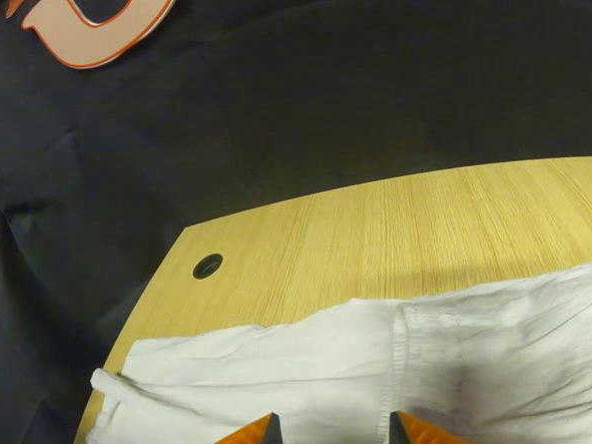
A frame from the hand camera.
Is the trousers at [515, 364] farther from the camera than point [333, 37], or is it the other way around? Reply in plain English.
Answer:
Point [333, 37] is more distant.
Please report the distance between the lens and the table at [435, 212]. A rough figure will do. Reply in plain English.
Answer:
It's 401 millimetres away.
How much distance lies between the trousers at [515, 364] and the table at [435, 212], point to point? A rough figure will do. Reply in plain English.
Answer:
I'd say 267 millimetres.
Which would the camera see as farther away: point [239, 124] or point [355, 64]? Reply in plain English.
Answer:
It's point [239, 124].
Has point [410, 243] got more than 700 millimetres of space between it and the camera? Answer yes or no.
Answer:
no
